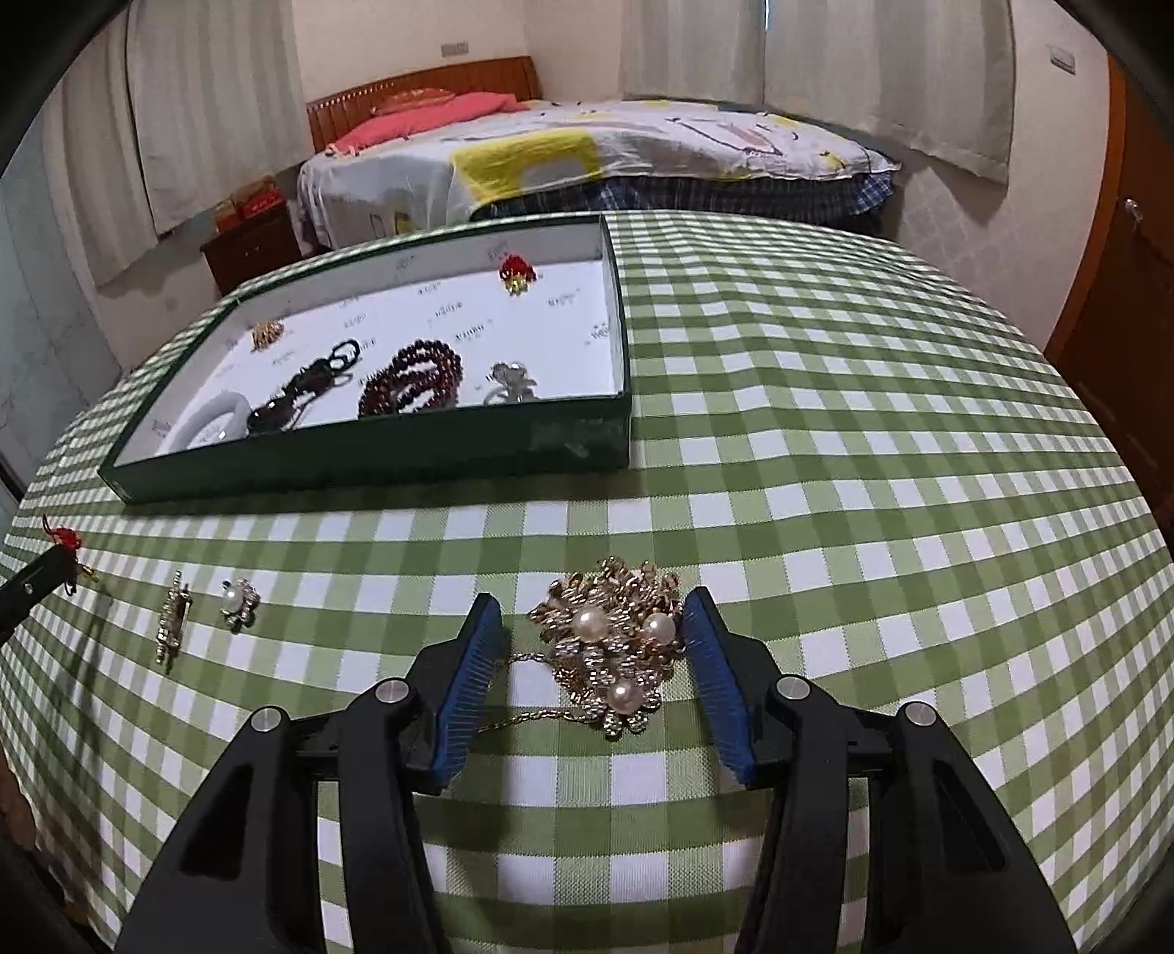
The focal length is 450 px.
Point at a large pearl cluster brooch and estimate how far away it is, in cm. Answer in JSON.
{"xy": [609, 624], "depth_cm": 11.8}
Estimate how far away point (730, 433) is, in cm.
17.8
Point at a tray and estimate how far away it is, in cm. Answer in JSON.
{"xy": [381, 296], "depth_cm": 29.1}
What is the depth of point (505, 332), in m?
0.235
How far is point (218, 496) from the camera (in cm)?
17.2
